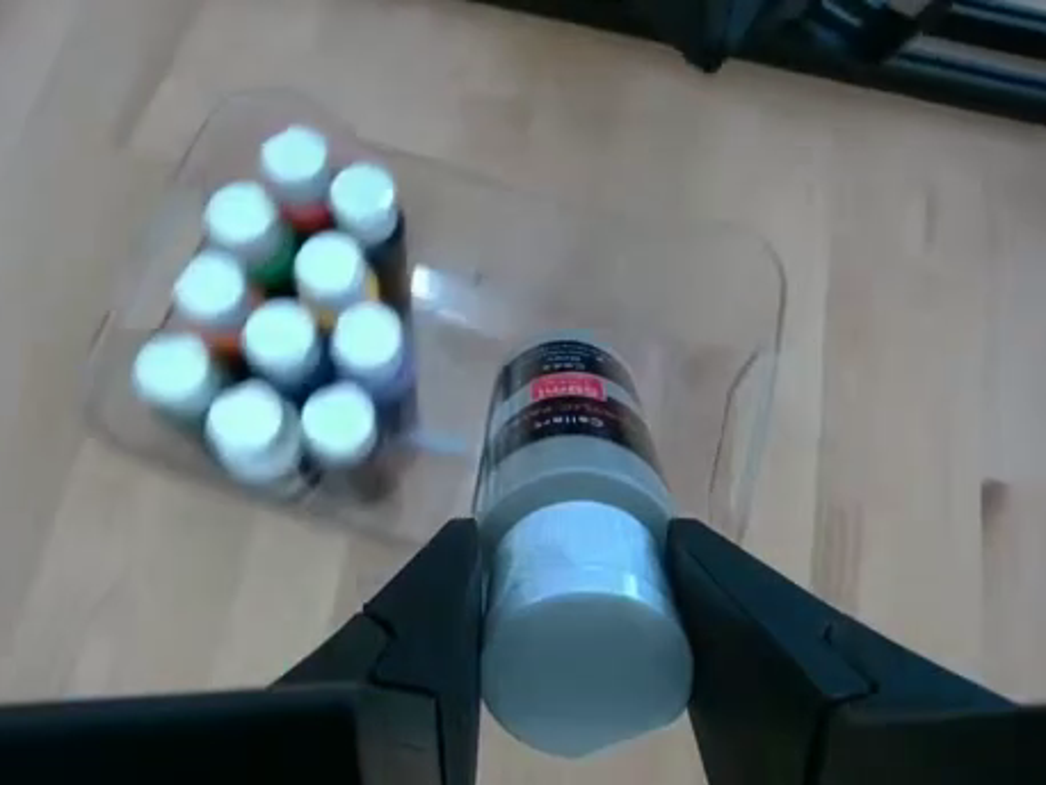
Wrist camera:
Between the dark label @ (572, 414) and the small white-capped bottle @ (174, 368), the nearer to the camera turns out to be the dark label.
A grasp on the small white-capped bottle @ (174, 368) requires a jaw opening of about 3.2 centimetres.
